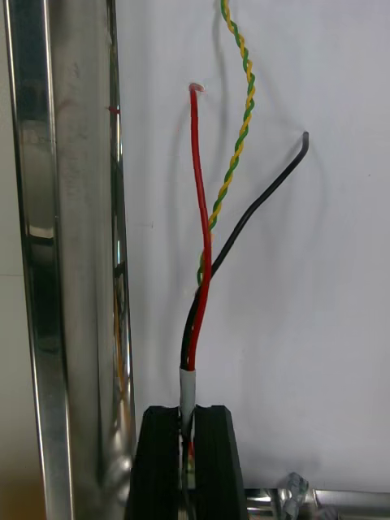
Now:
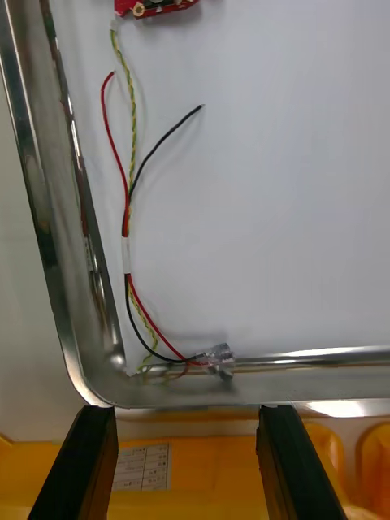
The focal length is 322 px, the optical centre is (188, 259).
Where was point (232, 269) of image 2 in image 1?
[330, 370]
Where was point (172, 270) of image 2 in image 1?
[237, 360]
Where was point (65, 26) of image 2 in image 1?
out of view
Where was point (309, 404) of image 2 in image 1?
out of view
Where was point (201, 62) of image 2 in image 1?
[359, 41]
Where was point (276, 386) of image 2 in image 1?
out of view
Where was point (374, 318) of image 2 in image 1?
out of view
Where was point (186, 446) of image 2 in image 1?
out of view
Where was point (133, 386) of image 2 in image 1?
out of view
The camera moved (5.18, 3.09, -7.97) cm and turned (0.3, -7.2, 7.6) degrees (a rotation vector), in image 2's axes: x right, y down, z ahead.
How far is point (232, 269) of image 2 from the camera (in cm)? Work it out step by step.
Same point in image 1: (330, 370)
Lens distortion: small
With the camera's turn undone = (330, 370) rotated by (-0.3, 7.2, -7.6) degrees = (397, 356)
Disparity in x = 397 − 232 = 165 px
Pixels from centre = 397 − 188 = 209 px
Depth = (focal length × move right − pixels from centre × move ahead) / disparity = (322 × 5.18 − 209 × (-7.97)) / 165 = (1667.96 − (-1665.73)) / 165 = 3333.69 / 165 = 20.2 cm
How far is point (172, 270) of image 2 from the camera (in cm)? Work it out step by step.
Same point in image 1: (237, 360)
Lens distortion: small
With the camera's turn undone = (237, 360) rotated by (-0.3, 7.2, -7.6) degrees = (293, 355)
Disparity in x = 293 − 172 = 121 px
Pixels from centre = 293 − 188 = 105 px
Depth = (focal length × move right − pixels from centre × move ahead) / disparity = (322 × 5.18 − 105 × (-7.97)) / 121 = (1667.96 − (-836.85)) / 121 = 2504.81 / 121 = 20.7 cm
